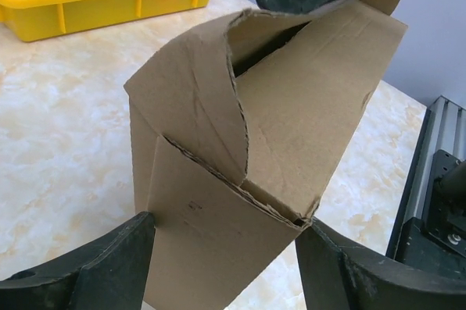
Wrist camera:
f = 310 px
With 12 o'clock as straight ahead, which is closer to the direction of the yellow tray seen at (38, 15) for a viewer at the camera looking where it looks: 9 o'clock or 3 o'clock?
Answer: 9 o'clock
Pushing it away from the image centre, which direction does the yellow tray seen at (38, 15) go: left or right?
Answer: left
